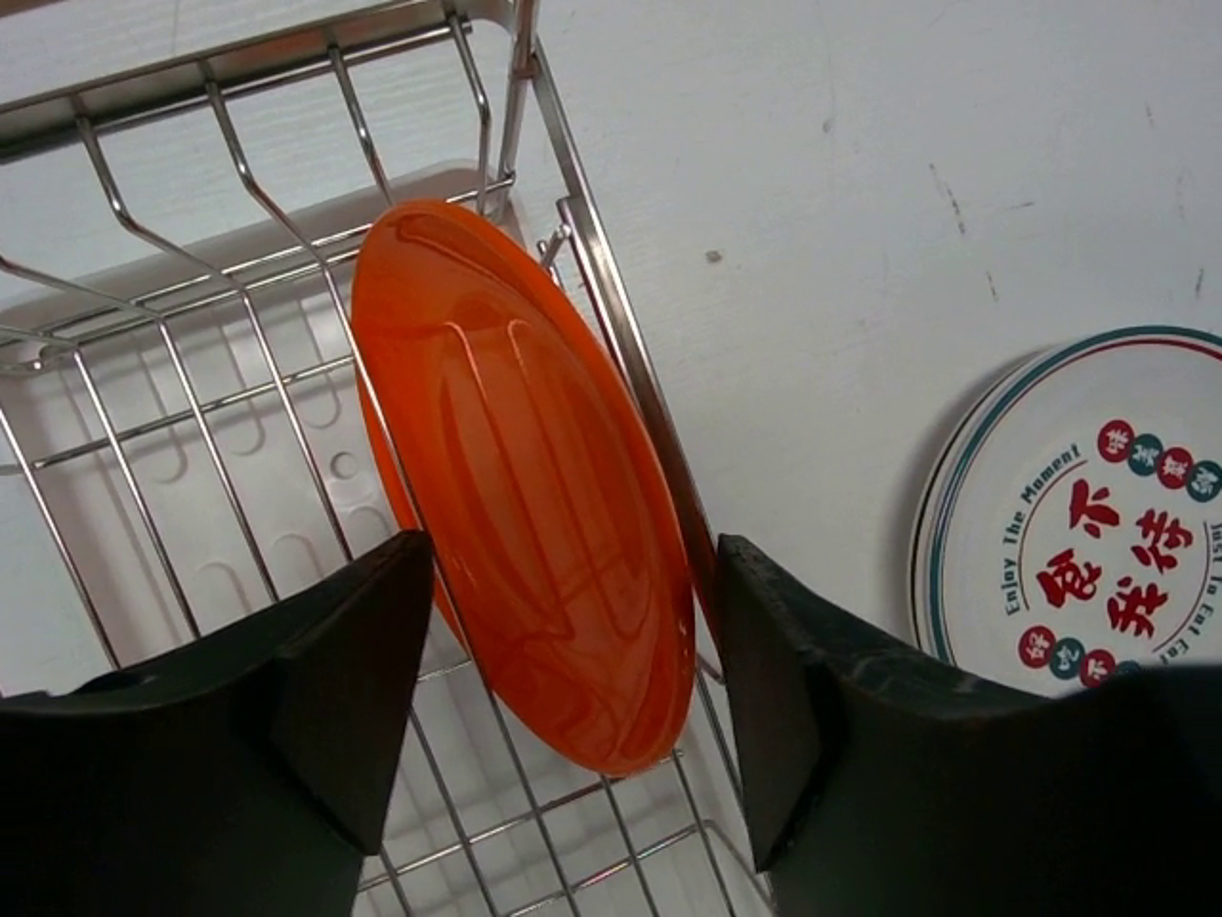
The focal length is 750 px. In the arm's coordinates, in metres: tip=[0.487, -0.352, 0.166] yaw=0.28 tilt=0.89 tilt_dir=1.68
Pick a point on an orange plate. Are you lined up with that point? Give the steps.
Orange plate: at (526, 480)
Where the gripper would land, going straight down: (562, 544)
Error right in the picture ≈ -0.007 m
Error up in the picture ≈ 0.013 m
Picture right, in the arm's axes = (cos(yaw), sin(yaw)) = (cos(0.28), sin(0.28)) = (0.961, 0.276)
Picture up, in the arm's axes = (-sin(yaw), cos(yaw)) = (-0.276, 0.961)
Move = error right × picture right + error up × picture up = -0.007 × (0.961, 0.276) + 0.013 × (-0.276, 0.961) = (-0.010, 0.011) m
Goal = tip + move = (0.487, -0.352) + (-0.010, 0.011) = (0.477, -0.341) m
Length of the move = √((-0.010)² + 0.011²) = 0.015 m
Lined up (within 0.02 m)? 0.015 < 0.02, so yes
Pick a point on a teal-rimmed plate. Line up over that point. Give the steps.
Teal-rimmed plate: at (1089, 518)
Where the gripper would land, going straight down: (562, 544)
Error right in the picture ≈ 0.246 m
Error up in the picture ≈ -0.009 m (as if seen from straight overhead; perspective puts the point's pixel above the landing spot)
Picture right, in the arm's axes = (cos(yaw), sin(yaw)) = (cos(0.28), sin(0.28)) = (0.961, 0.276)
Picture up, in the arm's axes = (-sin(yaw), cos(yaw)) = (-0.276, 0.961)
Move = error right × picture right + error up × picture up = 0.246 × (0.961, 0.276) + (-0.009) × (-0.276, 0.961) = (0.239, 0.059) m
Goal = tip + move = (0.487, -0.352) + (0.239, 0.059) = (0.726, -0.293) m
Length of the move = √(0.239² + 0.059²) = 0.246 m
Lined up before moving (within 0.02 m)? 0.246 ≥ 0.02, so no
